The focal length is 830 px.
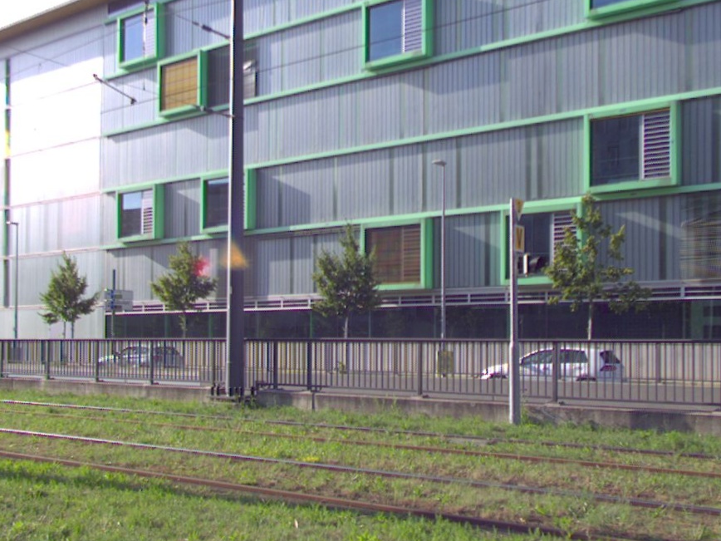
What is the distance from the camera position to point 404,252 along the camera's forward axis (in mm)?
39923

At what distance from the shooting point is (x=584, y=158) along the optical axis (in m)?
35.2

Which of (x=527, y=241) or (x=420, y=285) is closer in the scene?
(x=527, y=241)

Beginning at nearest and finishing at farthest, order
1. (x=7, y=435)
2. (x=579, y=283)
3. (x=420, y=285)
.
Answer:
(x=7, y=435) → (x=579, y=283) → (x=420, y=285)

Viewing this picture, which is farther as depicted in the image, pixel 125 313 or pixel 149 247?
pixel 149 247

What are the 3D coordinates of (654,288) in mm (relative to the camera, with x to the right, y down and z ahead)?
(11802, 733, 33894)

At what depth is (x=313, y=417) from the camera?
14.9m

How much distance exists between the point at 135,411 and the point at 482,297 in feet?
78.7

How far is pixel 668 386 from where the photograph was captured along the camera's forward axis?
775 inches

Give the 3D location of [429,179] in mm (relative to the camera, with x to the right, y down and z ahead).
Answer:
(3286, -4174, 40143)

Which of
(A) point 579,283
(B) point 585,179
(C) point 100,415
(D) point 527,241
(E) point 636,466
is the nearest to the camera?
(E) point 636,466

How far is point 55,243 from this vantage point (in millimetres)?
56632

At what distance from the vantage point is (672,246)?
33.7 metres

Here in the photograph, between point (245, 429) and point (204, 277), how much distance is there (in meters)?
35.7

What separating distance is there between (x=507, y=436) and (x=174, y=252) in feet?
133

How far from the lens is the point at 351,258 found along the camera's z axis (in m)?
35.5

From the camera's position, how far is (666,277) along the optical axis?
33.7 meters

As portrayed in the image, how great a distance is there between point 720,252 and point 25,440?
28573 mm

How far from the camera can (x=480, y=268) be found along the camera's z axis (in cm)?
3833

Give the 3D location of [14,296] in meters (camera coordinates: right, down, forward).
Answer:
(-21.32, 1.53, 50.21)

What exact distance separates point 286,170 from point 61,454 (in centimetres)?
3614

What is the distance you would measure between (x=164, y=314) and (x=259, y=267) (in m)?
8.15

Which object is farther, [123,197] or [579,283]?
[123,197]
